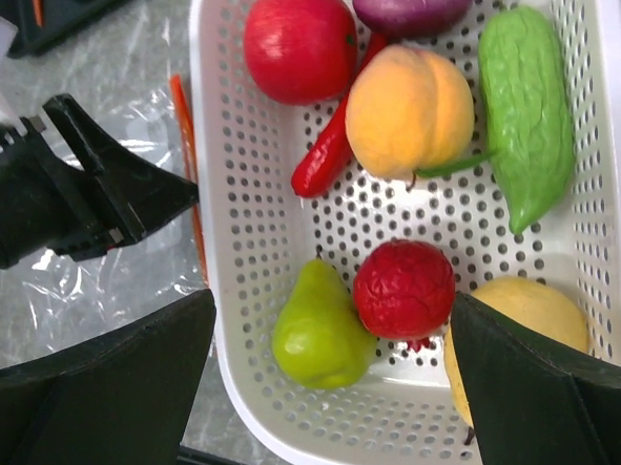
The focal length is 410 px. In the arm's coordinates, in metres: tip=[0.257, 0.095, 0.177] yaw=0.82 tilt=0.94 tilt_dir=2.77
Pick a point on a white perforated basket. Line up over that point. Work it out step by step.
White perforated basket: at (389, 432)
Spot straight below the gripper: (416, 277)
Gap right in the image ≈ -0.020 m
Gap up in the image ≈ -0.100 m
Image right, in the arm's axes = (cos(yaw), sin(yaw)) = (cos(0.82), sin(0.82)) = (0.682, 0.731)
Image up, in the arm's axes = (-sin(yaw), cos(yaw)) = (-0.731, 0.682)
Move = gap right × image right + gap up × image up = -0.020 × (0.682, 0.731) + (-0.100) × (-0.731, 0.682) = (0.059, -0.083) m
New position = tip + move = (0.257, 0.095) + (0.059, -0.083) = (0.316, 0.012) m
Length of the move = √(0.059² + (-0.083)²) = 0.102 m
Lined up to begin with (within 0.02 m)? 0.102 ≥ 0.02, so no
